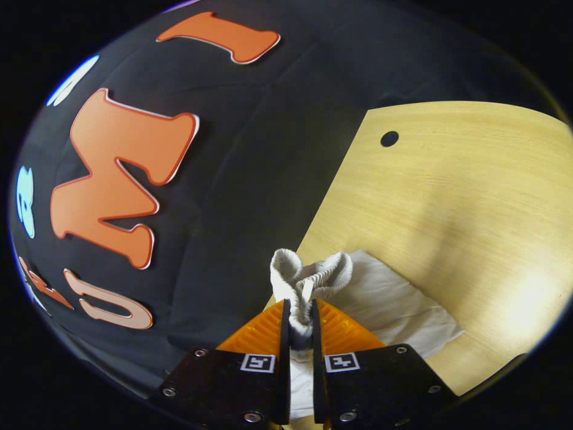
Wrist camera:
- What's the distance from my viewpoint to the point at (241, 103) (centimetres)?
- I'd say 30.4cm.
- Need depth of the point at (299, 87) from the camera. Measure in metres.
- 0.338m, roughly.
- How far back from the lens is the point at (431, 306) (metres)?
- I'd estimate 0.167m.
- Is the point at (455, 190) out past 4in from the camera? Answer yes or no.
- Yes.
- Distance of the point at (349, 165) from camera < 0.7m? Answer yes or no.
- Yes.
